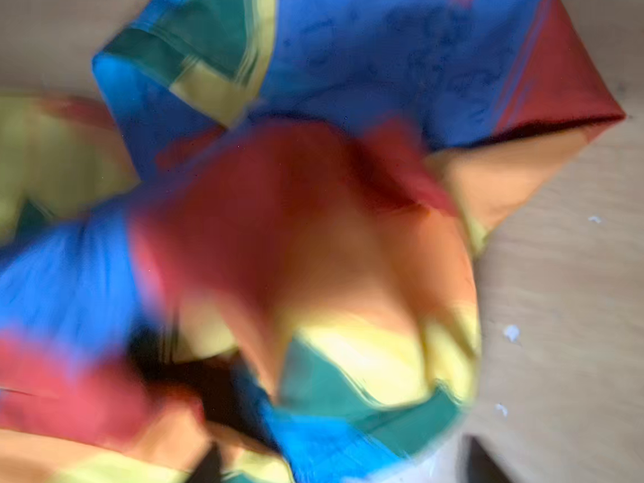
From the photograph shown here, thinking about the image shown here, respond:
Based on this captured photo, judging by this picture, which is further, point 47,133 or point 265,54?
point 47,133

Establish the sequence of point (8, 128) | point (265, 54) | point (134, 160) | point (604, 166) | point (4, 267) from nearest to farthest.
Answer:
point (4, 267) → point (604, 166) → point (265, 54) → point (134, 160) → point (8, 128)

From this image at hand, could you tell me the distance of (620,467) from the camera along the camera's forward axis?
0.687ft

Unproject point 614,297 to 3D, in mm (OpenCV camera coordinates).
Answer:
(160, 28, 203)

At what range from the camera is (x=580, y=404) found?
0.21 m

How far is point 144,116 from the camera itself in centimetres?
25.1

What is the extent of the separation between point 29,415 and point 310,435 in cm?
16.0

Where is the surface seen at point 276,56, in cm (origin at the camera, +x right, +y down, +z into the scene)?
(-2.7, -10.3, 22.6)

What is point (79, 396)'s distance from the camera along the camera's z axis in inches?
7.66

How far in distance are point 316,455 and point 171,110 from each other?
0.22 meters

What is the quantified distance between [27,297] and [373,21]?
21.4 cm

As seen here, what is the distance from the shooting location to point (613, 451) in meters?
0.21

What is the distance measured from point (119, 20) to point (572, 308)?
0.34 meters

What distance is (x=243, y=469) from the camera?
0.25m

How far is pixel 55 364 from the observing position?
0.591 feet

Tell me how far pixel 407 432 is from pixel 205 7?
261 mm

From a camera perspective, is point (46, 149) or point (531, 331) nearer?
point (531, 331)

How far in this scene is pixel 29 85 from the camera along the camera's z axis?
11.23 inches

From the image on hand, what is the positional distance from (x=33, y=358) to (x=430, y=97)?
22.6 cm

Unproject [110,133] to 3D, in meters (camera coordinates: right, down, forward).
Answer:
(-0.147, -0.070, 0.265)

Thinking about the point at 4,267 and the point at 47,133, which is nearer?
the point at 4,267

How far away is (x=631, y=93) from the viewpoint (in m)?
0.19

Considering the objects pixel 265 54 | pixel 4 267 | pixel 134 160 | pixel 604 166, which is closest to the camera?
pixel 4 267
